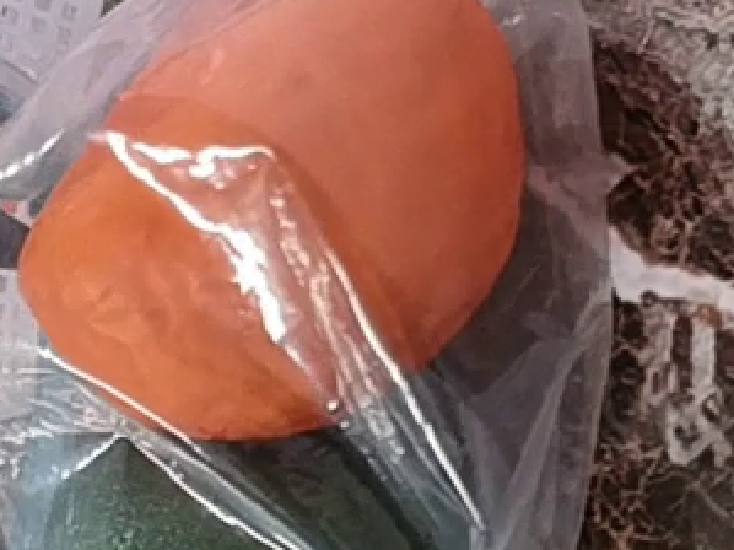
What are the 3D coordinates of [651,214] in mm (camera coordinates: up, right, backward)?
(9, 42, -119)

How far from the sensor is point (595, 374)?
0.123 metres

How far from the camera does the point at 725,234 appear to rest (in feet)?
0.354

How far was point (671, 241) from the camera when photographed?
11.5 cm

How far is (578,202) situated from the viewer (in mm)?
130

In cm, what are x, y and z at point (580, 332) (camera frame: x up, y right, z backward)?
(-0.9, 3.3, -12.6)

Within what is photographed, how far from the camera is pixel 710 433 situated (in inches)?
4.20

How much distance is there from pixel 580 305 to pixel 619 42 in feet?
0.140

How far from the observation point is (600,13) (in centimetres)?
13.0

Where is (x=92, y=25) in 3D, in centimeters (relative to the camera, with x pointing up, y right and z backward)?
(10.7, -12.3, -34.7)

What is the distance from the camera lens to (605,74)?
12.8 cm

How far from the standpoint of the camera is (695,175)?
11.3cm

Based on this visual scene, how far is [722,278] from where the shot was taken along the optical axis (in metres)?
0.108
